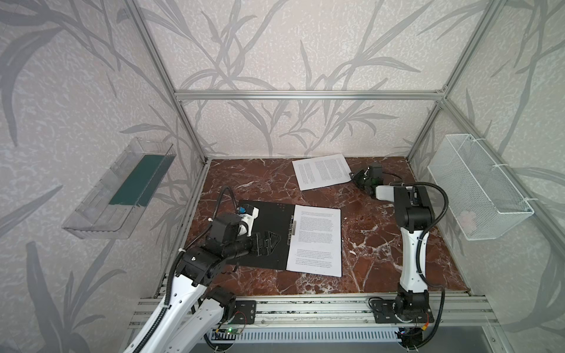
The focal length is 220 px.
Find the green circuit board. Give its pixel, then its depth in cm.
(230, 333), 71.5 cm
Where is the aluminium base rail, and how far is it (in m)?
(349, 311), 0.768 m
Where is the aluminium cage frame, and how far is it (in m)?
(242, 302), 0.768 m
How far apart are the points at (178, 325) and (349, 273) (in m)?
0.602
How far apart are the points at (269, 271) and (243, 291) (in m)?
0.114
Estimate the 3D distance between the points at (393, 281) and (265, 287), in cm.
48.7
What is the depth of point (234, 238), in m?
0.564
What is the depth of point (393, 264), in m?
0.868
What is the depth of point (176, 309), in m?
0.435
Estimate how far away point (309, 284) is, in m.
0.817
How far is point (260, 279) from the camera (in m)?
0.828
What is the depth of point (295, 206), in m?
1.021
